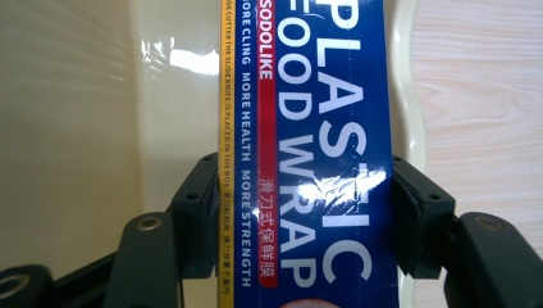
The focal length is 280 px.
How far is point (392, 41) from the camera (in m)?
0.111
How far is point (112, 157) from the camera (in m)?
0.188
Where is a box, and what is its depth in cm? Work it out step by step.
Position in the image: (306, 257)
Opposite edges: (219, 154), (391, 154)
Size in the image = 391 - 219 = 172 px
Real size ≈ 5.2 cm
Depth = focal length × real size / size in the image = 280 × 5.2 / 172 = 8.5 cm
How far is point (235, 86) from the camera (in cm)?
8.3
